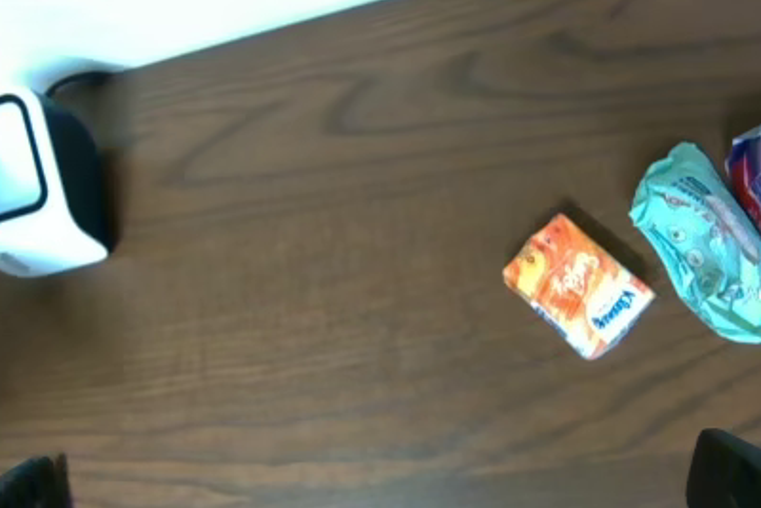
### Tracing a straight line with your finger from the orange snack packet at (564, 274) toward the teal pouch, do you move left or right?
Right

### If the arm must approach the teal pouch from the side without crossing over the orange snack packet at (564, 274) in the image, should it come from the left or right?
Right

